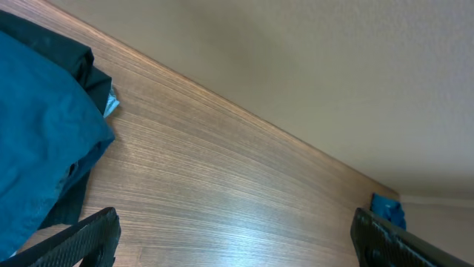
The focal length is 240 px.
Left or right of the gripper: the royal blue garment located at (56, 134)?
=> left
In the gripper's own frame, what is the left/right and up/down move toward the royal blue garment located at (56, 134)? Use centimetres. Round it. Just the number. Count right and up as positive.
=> -17, -3
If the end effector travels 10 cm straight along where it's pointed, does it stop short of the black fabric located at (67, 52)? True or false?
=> True.
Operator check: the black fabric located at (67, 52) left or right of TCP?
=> left
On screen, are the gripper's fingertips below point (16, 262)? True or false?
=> False.
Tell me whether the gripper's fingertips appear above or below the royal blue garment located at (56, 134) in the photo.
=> Below.
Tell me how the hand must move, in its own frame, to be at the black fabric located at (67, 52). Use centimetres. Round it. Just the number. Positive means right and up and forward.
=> -19, 4, 21
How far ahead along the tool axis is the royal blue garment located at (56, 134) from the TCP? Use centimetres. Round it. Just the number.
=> 14
